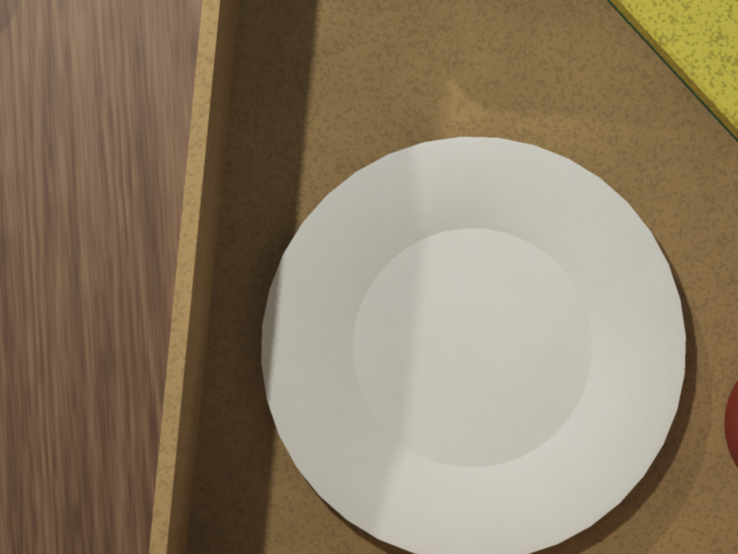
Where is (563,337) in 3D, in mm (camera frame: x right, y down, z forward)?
(91, 28, 1004)

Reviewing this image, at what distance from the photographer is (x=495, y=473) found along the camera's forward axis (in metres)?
1.004

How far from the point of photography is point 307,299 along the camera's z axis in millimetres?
995

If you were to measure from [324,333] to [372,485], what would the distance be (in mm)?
74

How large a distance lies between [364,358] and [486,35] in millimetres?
162

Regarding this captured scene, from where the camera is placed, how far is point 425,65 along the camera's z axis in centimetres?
100.5

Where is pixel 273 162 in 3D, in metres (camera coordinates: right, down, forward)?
(-0.045, -0.054, 1.006)

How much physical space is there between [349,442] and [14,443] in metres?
0.159

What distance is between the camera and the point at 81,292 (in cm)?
101.0

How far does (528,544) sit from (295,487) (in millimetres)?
113

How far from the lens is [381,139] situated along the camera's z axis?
1006 mm

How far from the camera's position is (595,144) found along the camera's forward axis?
1.006 m

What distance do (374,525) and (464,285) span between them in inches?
4.72

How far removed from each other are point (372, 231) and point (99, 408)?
154 mm

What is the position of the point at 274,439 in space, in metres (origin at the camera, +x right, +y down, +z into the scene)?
(-0.045, 0.077, 1.009)

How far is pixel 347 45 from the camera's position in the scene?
3.296 feet

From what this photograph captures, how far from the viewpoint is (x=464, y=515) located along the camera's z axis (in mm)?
998

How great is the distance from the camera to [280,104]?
100.5cm
